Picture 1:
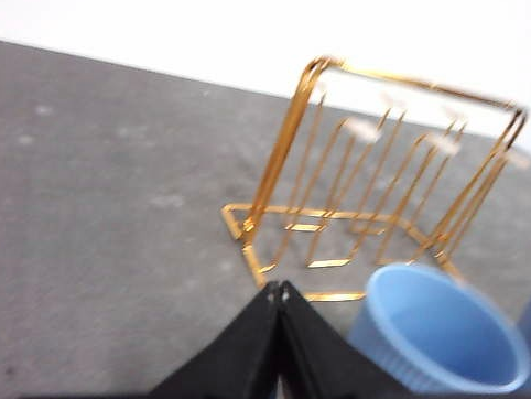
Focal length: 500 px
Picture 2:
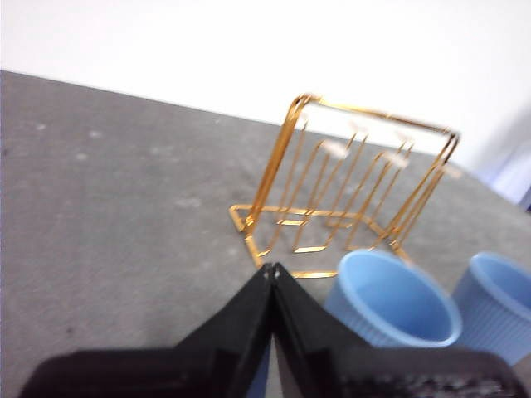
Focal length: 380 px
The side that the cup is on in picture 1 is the right.
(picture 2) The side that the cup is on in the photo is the right.
